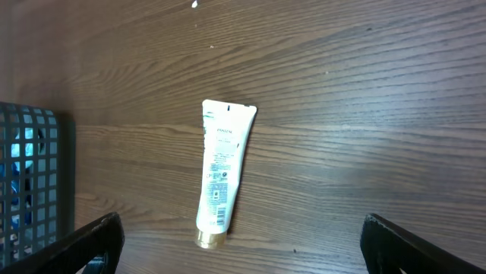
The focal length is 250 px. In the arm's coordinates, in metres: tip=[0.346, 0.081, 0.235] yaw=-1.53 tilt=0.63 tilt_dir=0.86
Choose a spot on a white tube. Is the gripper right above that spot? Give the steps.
White tube: at (228, 117)
Spot straight below the gripper: (332, 161)
Error right in the image ≈ -0.138 m
Error up in the image ≈ 0.058 m
Image right, in the arm's axes = (cos(yaw), sin(yaw)) = (cos(-1.53), sin(-1.53)) = (0.041, -0.999)
Image up, in the arm's axes = (-sin(yaw), cos(yaw)) = (0.999, 0.041)
Move = error right × image right + error up × image up = -0.138 × (0.041, -0.999) + 0.058 × (0.999, 0.041) = (0.052, 0.140) m
New position = tip + move = (0.346, 0.081) + (0.052, 0.140) = (0.398, 0.221) m
Distance to move = √(0.052² + 0.140²) = 0.149 m
Lined up (within 0.02 m)? 0.149 ≥ 0.02, so no
